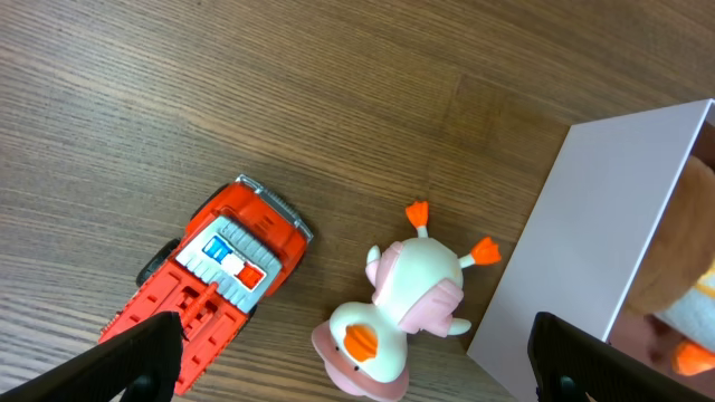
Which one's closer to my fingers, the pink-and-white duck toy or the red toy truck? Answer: The red toy truck.
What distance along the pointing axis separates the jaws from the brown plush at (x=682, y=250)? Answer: About 105 mm.
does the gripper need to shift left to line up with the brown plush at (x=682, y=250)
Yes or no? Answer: No.
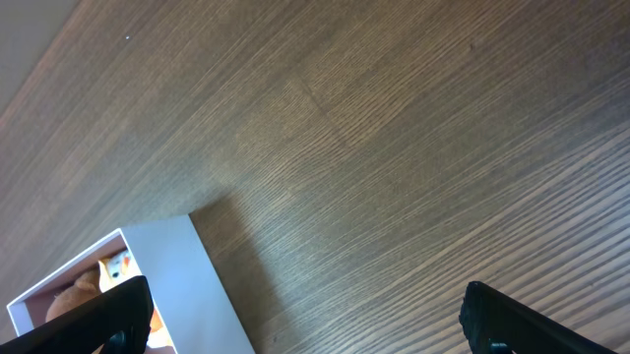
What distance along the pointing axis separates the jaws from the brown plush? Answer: About 187 mm.
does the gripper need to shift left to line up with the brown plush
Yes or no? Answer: Yes.
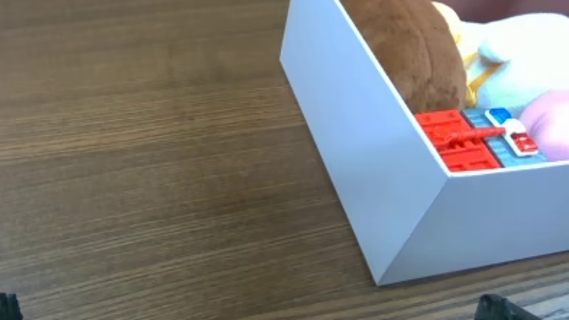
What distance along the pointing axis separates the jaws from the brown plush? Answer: About 195 mm.
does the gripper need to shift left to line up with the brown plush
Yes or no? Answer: No.
